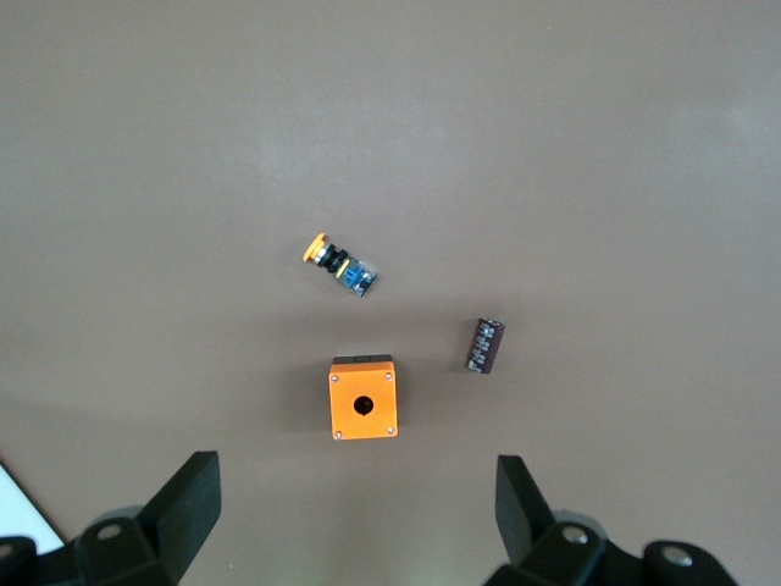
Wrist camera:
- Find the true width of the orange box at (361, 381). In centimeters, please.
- 7.1 centimeters, roughly.
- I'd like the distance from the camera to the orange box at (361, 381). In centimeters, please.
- Depth: 51.5 centimeters.
